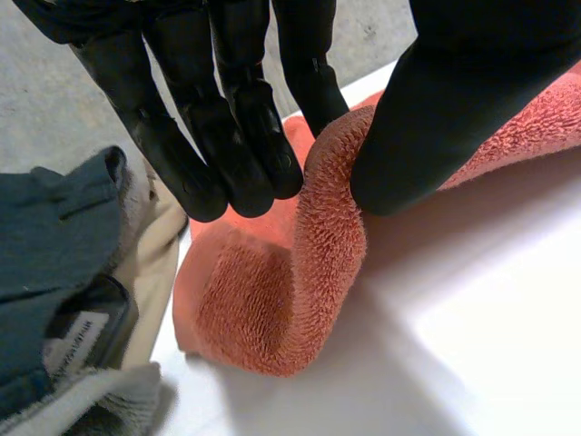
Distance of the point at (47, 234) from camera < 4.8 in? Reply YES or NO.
NO.
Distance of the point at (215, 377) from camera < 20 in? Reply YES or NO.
YES.
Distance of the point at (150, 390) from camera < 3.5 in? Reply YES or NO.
NO.
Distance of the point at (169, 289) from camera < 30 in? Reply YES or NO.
YES.
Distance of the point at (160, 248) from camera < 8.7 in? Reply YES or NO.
NO.
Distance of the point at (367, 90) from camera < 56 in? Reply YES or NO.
YES.
